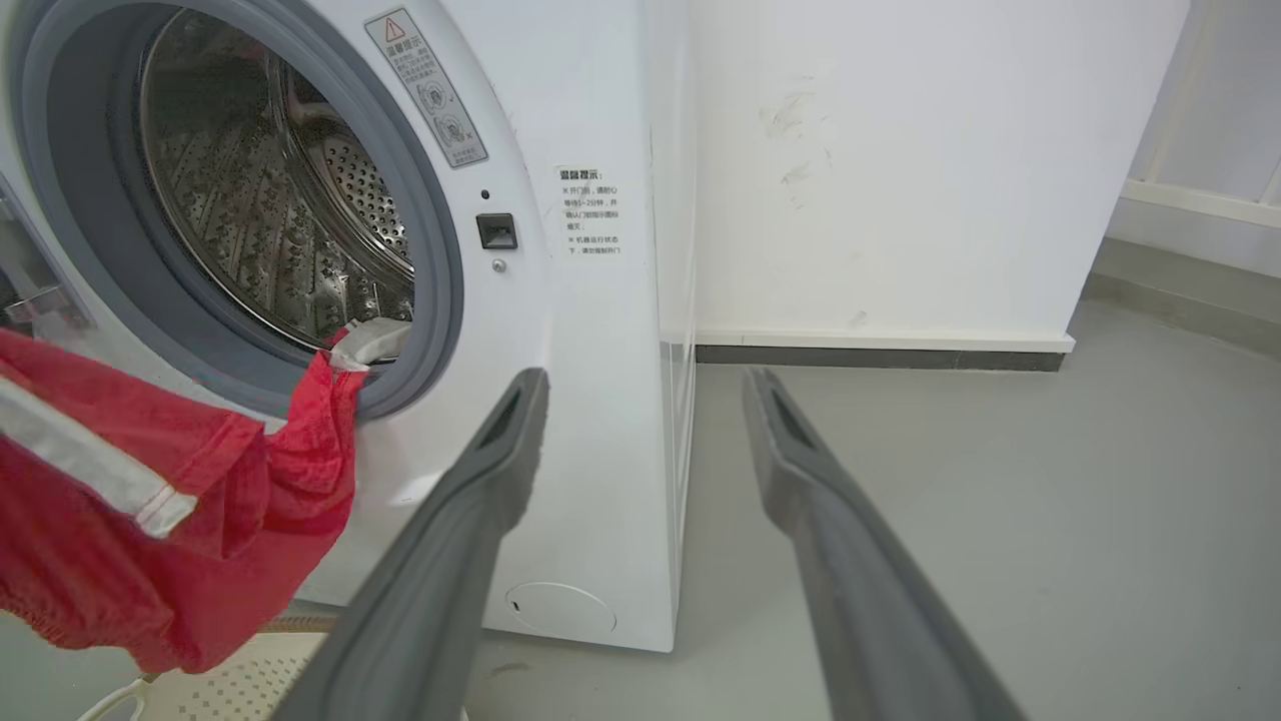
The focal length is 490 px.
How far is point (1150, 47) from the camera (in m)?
0.615
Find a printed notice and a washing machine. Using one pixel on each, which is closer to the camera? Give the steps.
Printed notice: at (588, 193), depth ≈ 26.3 cm
Washing machine: at (295, 166), depth ≈ 70.5 cm
Comparison: 26.3 < 70.5
Closer: printed notice
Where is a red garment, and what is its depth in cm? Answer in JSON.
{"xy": [171, 597], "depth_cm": 29.3}
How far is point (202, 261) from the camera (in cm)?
46.7
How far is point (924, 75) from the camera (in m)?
0.692
